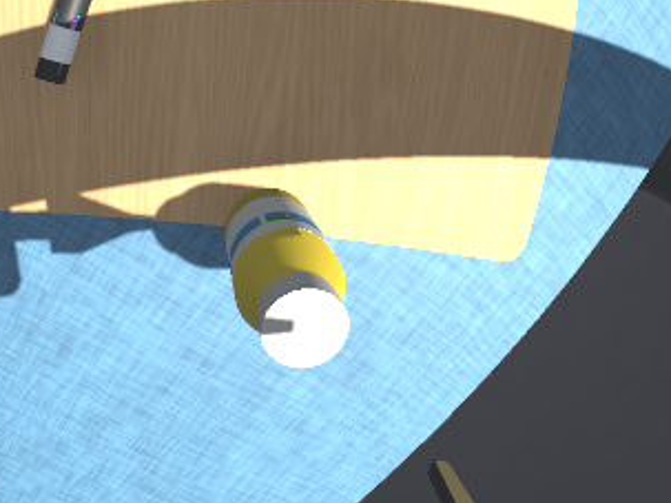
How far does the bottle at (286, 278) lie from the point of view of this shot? about 18.7cm
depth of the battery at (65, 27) about 20.1cm
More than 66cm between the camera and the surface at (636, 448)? yes
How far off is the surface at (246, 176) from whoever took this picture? about 26.0cm
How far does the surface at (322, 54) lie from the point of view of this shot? about 24.7cm
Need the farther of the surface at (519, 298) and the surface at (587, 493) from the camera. the surface at (587, 493)
